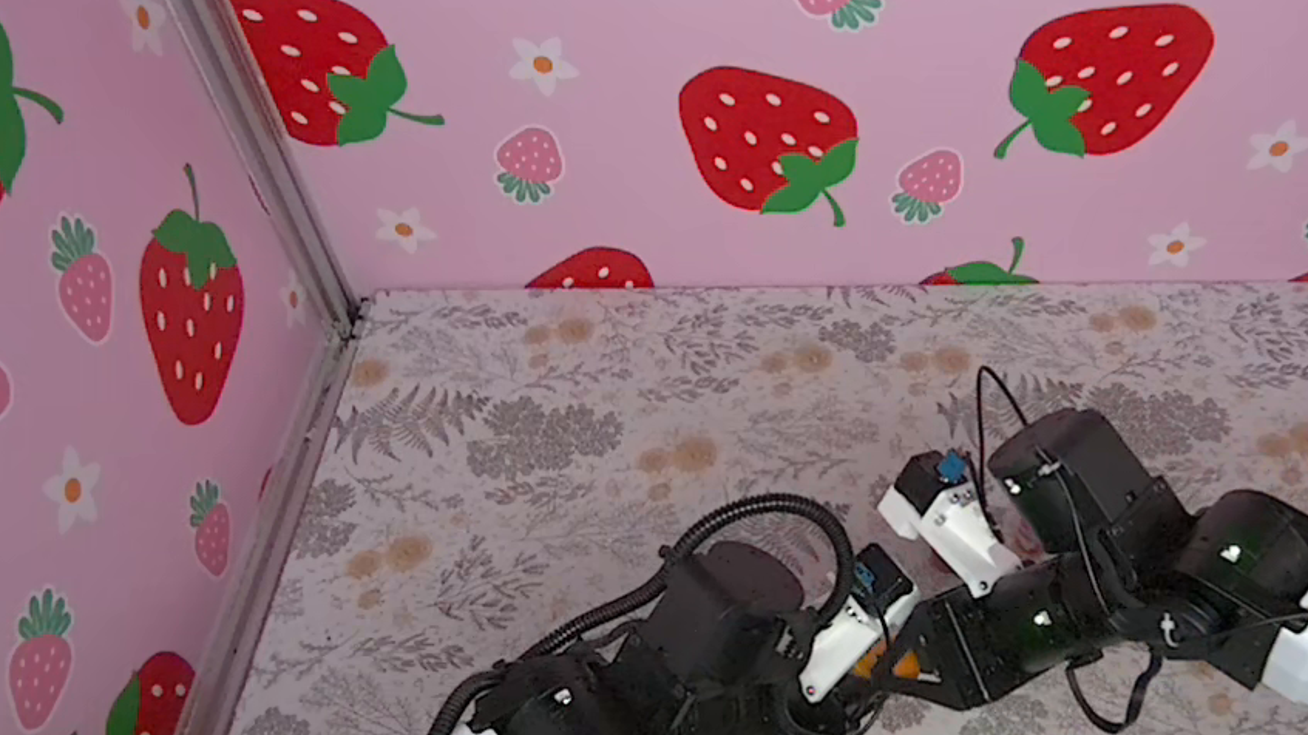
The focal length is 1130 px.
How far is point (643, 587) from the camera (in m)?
0.588
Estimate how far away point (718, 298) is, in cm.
125.1
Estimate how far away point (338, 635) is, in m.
0.983
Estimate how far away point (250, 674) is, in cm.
96.7
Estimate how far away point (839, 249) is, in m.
1.219
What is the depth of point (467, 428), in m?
1.132
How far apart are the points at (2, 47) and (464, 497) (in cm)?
50.3
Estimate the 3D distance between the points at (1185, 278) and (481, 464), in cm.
78.1
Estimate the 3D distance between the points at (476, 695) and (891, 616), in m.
0.239
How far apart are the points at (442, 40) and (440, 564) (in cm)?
47.8
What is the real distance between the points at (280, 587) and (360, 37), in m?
0.504
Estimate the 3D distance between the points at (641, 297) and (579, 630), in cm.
69.4
